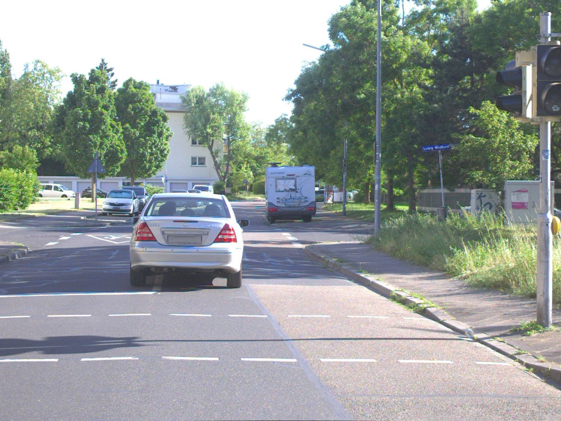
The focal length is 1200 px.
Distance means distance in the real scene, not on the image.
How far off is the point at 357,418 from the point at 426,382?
63.1 inches

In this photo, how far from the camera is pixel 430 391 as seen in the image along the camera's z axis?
9358 mm

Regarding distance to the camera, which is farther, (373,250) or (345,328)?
(373,250)

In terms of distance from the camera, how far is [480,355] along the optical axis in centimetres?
1152

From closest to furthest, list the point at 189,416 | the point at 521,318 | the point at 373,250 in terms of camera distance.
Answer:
1. the point at 189,416
2. the point at 521,318
3. the point at 373,250

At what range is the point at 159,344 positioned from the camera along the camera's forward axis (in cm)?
1167

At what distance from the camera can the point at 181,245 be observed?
16.9 m

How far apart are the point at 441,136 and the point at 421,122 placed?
4150 millimetres

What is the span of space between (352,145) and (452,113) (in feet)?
56.2

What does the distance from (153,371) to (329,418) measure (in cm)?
231

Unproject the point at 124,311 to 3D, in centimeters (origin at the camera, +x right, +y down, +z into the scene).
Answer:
(-192, 124, 1486)

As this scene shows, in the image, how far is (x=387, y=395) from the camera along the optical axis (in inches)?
357

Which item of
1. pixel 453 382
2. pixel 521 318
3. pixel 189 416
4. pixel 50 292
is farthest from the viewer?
pixel 50 292

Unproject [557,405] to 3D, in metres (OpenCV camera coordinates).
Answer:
(2.07, 1.45, 8.97)

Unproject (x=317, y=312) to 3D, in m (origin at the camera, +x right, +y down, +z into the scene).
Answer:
(0.46, 1.27, 15.19)

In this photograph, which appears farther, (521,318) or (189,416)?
(521,318)

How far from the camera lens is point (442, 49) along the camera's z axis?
2257 inches

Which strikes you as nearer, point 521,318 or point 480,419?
point 480,419

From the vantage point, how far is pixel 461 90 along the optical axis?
46480 millimetres

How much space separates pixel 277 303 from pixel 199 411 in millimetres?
8066

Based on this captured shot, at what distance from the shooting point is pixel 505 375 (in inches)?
408

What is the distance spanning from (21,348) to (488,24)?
134ft

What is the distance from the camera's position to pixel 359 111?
57.9 metres
